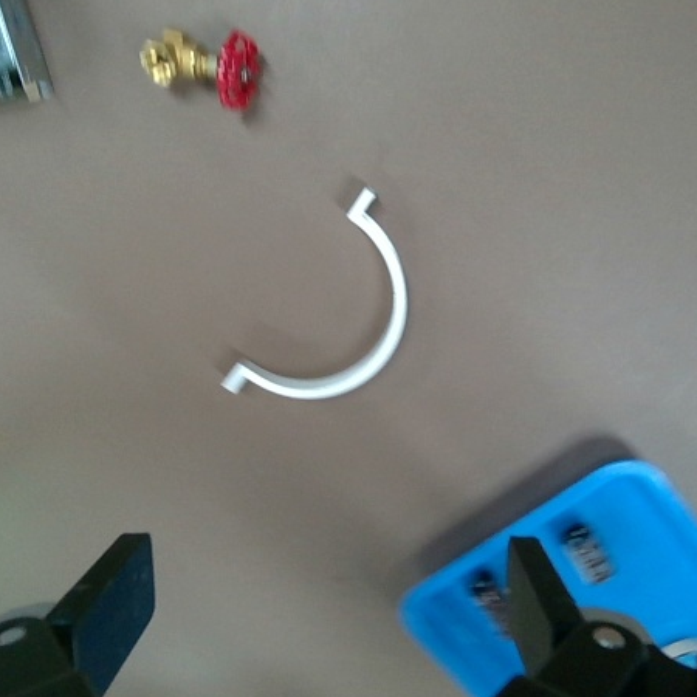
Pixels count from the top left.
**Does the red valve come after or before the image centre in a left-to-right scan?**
before

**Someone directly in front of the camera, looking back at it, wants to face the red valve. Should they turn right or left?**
right

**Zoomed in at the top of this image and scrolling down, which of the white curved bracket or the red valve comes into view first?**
the red valve

